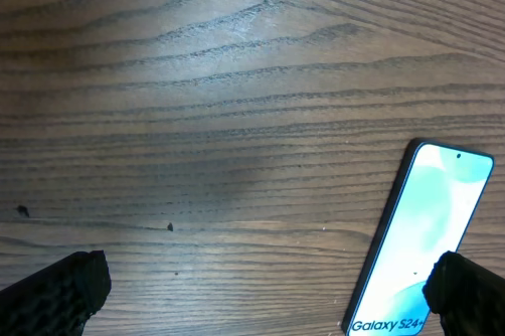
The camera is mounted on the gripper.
Prompt: Approach-axis distance from fingertips to the phone, please. Report lengths in centimetres.
Response: 12.1cm

Prompt: Is the phone leftward or rightward of the gripper?
Response: Right

